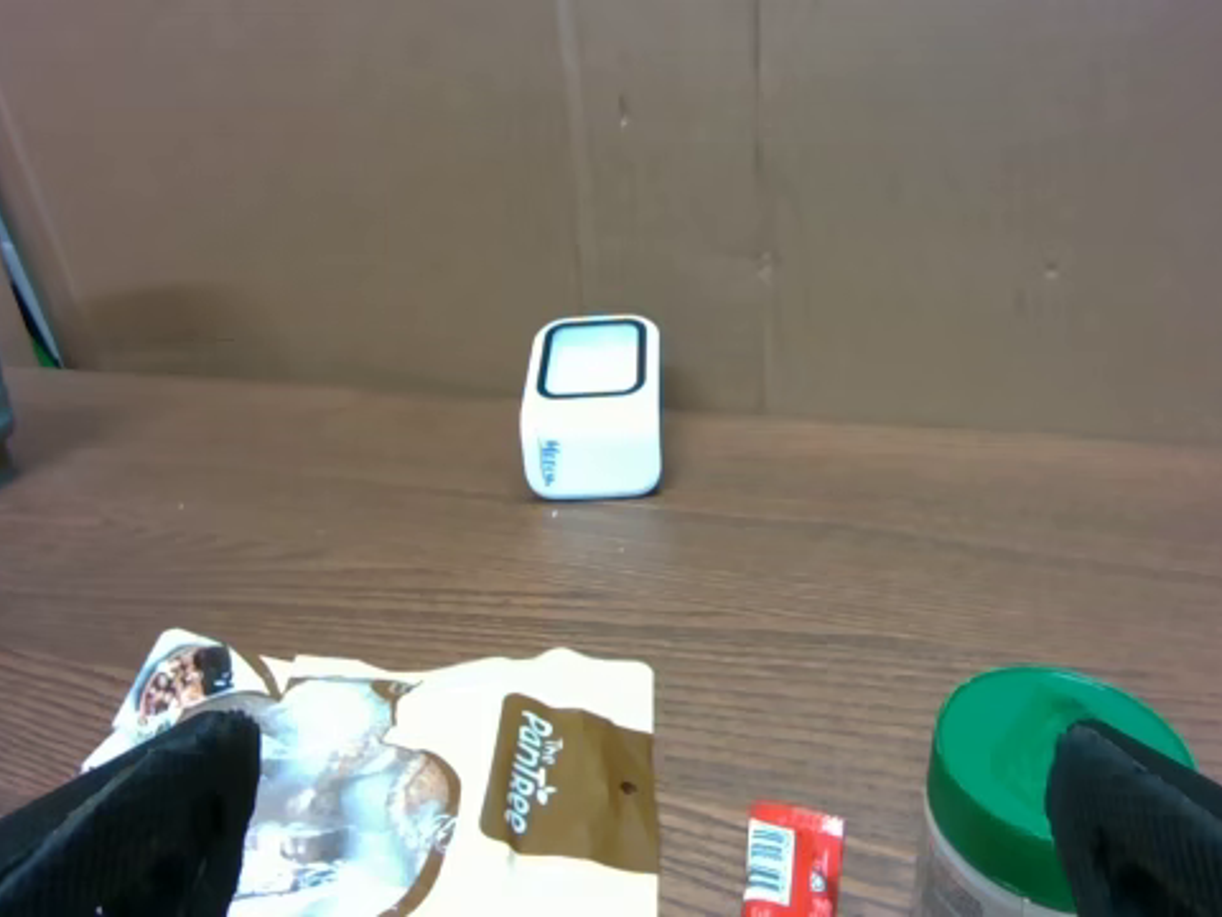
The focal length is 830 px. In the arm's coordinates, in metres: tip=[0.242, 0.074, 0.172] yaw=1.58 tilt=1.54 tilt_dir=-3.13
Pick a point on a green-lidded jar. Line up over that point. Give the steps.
Green-lidded jar: pixel (1006, 831)
Spot straight below the gripper: below the picture
Error right in the picture: about 0.075 m
Error up in the picture: about 0.062 m
Picture right, in the arm's axes = (cos(yaw), sin(yaw)) = (cos(1.58), sin(1.58)) = (-0.009, 1.000)
Picture up, in the arm's axes = (-sin(yaw), cos(yaw)) = (-1.000, -0.009)
Move = error right * picture right + error up * picture up = 0.075 * (-0.009, 1.000) + 0.062 * (-1.000, -0.009) = (-0.063, 0.074) m
New position = tip + move = (0.242, 0.074) + (-0.063, 0.074) = (0.179, 0.148) m
Length of the move = sqrt((-0.063)^2 + 0.074^2) = 0.097 m
Lined up before the move (within 0.02 m)? 0.097 >= 0.02, so no
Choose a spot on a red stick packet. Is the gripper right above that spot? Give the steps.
Red stick packet: pixel (798, 836)
Spot straight below the gripper: below the picture
Error right in the picture: about 0.037 m
Error up in the picture: about 0.133 m
Picture right, in the arm's axes = (cos(yaw), sin(yaw)) = (cos(1.58), sin(1.58)) = (-0.009, 1.000)
Picture up, in the arm's axes = (-sin(yaw), cos(yaw)) = (-1.000, -0.009)
Move = error right * picture right + error up * picture up = 0.037 * (-0.009, 1.000) + 0.133 * (-1.000, -0.009) = (-0.133, 0.036) m
New position = tip + move = (0.242, 0.074) + (-0.133, 0.036) = (0.109, 0.110) m
Length of the move = sqrt((-0.133)^2 + 0.036^2) = 0.138 m
Lined up (within 0.02 m)? 0.138 >= 0.02, so no
